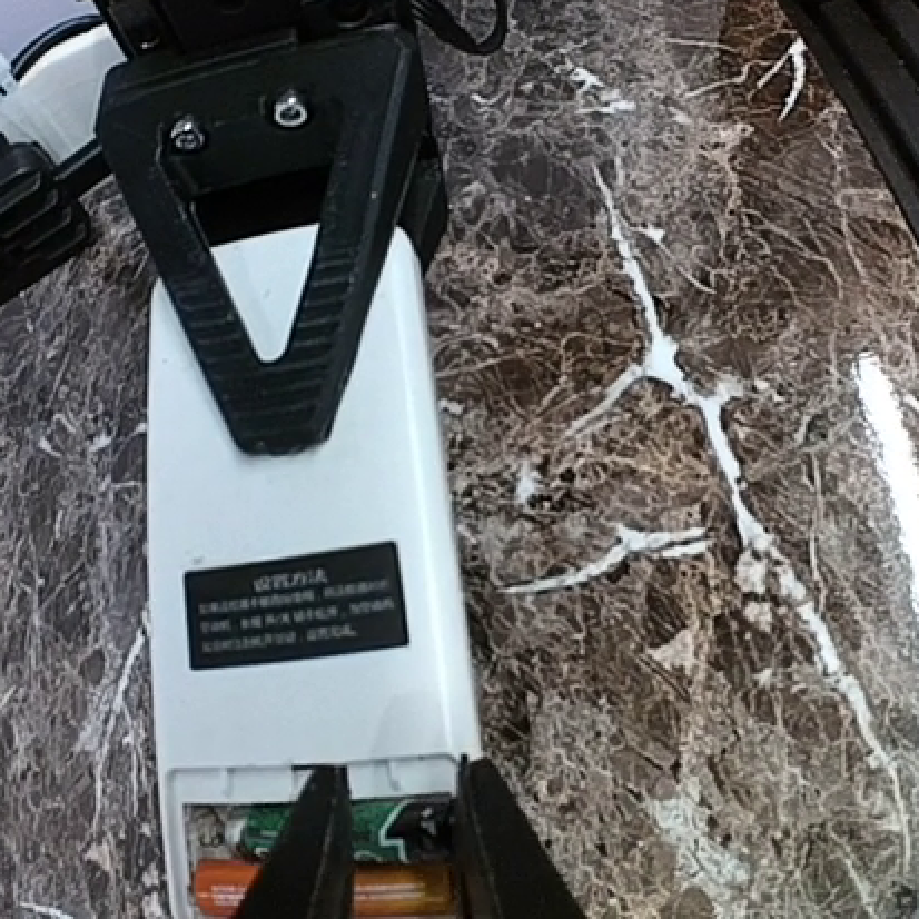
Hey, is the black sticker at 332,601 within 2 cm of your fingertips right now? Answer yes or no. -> No.
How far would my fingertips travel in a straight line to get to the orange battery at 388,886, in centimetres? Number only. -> 2.1
